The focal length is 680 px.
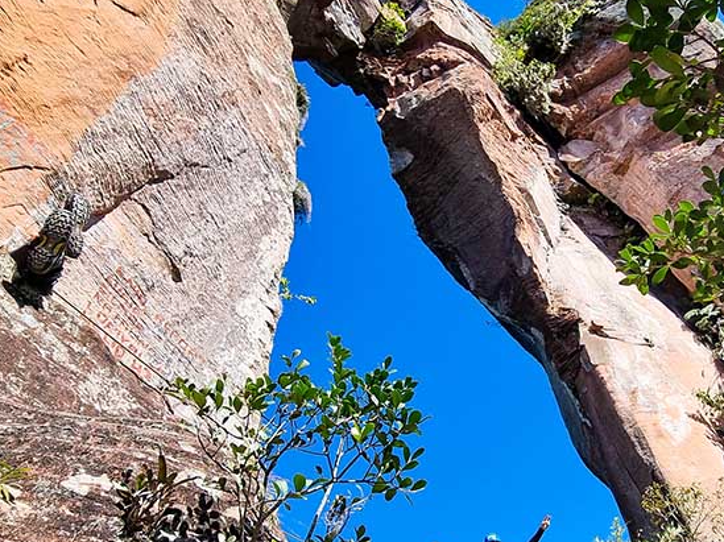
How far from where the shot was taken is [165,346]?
19.9ft

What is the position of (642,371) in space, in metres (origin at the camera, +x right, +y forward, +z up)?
(4.98, 11.61, -1.77)

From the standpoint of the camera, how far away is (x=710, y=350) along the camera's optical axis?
492 inches

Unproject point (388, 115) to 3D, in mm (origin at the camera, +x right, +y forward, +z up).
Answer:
(653, 15597, 3549)

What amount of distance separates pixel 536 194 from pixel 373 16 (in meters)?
5.73

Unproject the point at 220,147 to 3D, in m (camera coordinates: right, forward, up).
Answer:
(-1.50, 7.71, 1.36)

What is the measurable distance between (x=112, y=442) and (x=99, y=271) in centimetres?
296

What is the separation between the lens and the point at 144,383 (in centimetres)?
521

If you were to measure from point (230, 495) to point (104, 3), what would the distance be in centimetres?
499

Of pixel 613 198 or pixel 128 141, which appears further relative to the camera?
pixel 613 198

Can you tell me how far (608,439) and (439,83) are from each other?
8.46 meters

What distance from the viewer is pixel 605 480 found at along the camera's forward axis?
1171cm

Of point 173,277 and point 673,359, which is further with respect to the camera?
point 673,359

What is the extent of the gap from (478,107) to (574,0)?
6080 millimetres

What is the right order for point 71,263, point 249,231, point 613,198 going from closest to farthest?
point 71,263
point 249,231
point 613,198

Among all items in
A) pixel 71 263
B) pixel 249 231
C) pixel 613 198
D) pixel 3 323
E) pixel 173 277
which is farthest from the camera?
pixel 613 198

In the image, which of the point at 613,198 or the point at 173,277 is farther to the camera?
the point at 613,198

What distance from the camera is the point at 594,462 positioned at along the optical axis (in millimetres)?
12105

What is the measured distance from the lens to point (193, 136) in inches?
285

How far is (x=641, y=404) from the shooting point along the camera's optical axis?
434 inches

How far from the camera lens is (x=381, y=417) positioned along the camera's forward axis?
3588 millimetres

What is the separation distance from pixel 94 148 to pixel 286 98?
3.91 m

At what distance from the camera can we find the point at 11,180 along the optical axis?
16.8ft
